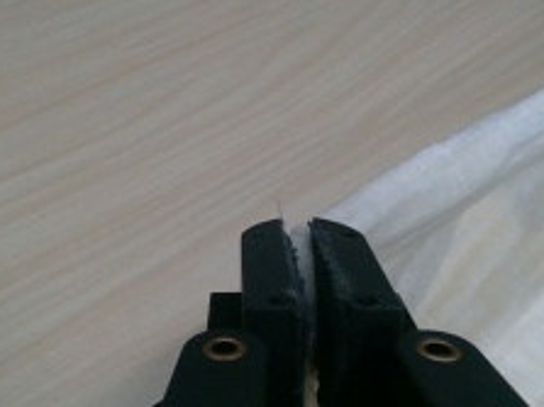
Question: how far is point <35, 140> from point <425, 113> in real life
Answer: 17.8 cm.

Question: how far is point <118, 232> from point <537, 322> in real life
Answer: 14.9 cm.

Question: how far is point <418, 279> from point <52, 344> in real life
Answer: 12.4 cm.

